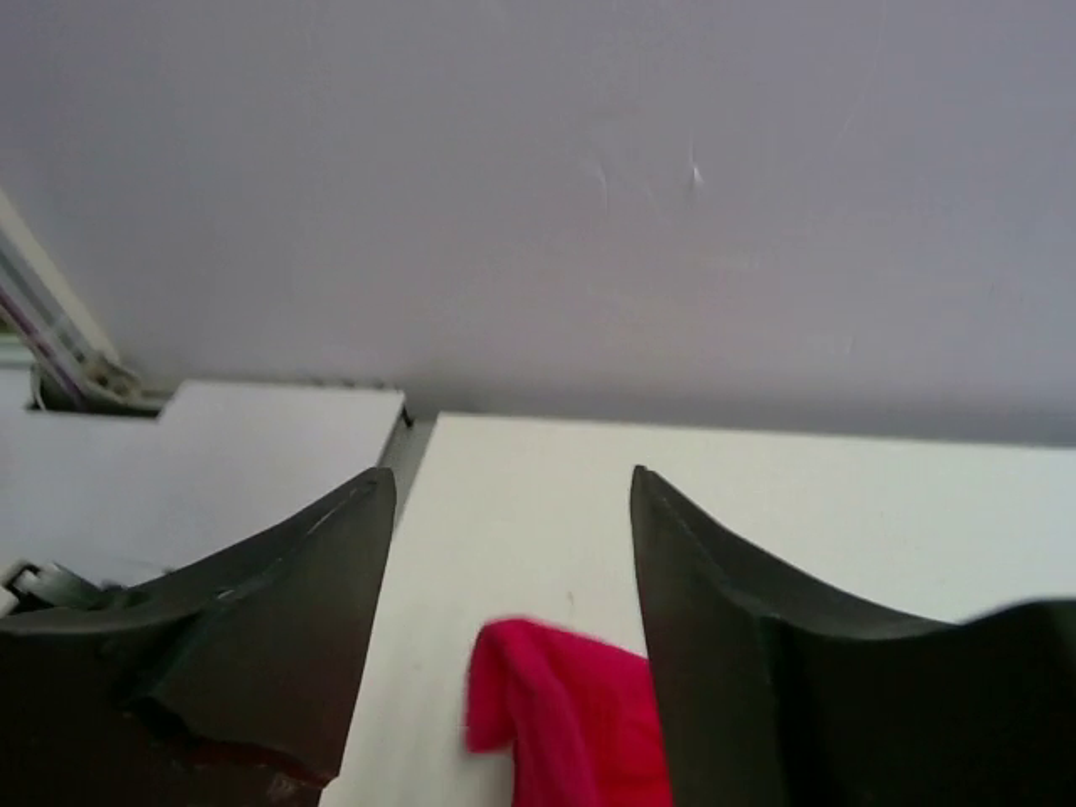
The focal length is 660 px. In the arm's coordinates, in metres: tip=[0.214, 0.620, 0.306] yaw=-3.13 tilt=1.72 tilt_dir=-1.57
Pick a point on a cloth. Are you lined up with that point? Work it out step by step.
Cloth: at (555, 693)
Spot straight below the gripper: (557, 795)
Gap right in the picture ≈ 0.000 m
Gap up in the picture ≈ 0.046 m
Picture right, in the arm's axes = (cos(yaw), sin(yaw)) = (cos(-3.13), sin(-3.13)) = (-1.000, -0.012)
Picture up, in the arm's axes = (-sin(yaw), cos(yaw)) = (0.012, -1.000)
Move = gap right × picture right + gap up × picture up = 0.000 × (-1.000, -0.012) + 0.046 × (0.012, -1.000) = (0.001, -0.046) m
New position = tip + move = (0.214, 0.620) + (0.001, -0.046) = (0.215, 0.574) m
Length of the move = √(0.001² + (-0.046)²) = 0.046 m
Lined up (within 0.02 m)? 0.046 ≥ 0.02, so no
